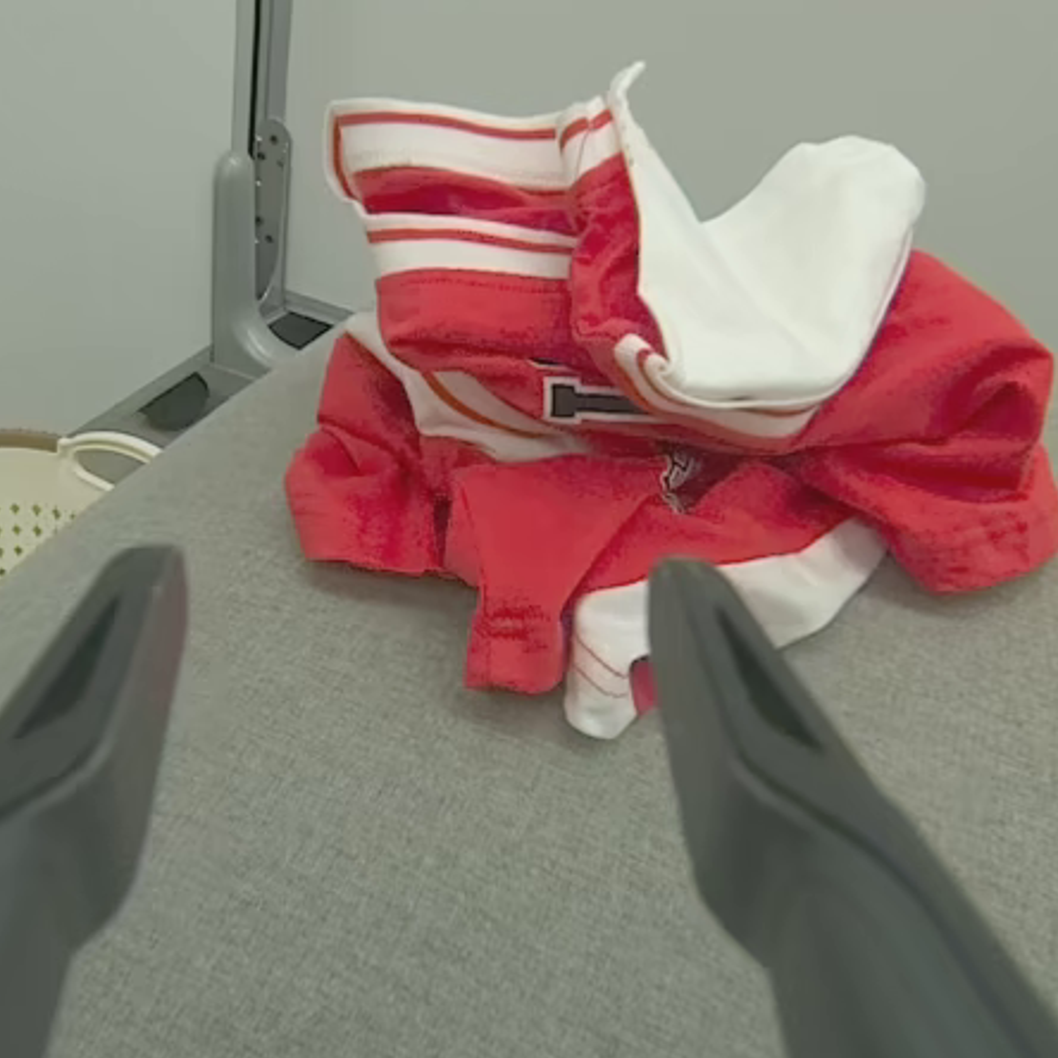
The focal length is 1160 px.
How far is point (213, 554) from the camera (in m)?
0.343
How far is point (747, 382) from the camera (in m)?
0.275
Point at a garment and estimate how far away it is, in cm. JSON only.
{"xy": [639, 384], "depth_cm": 27.2}
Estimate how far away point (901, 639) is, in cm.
32.2
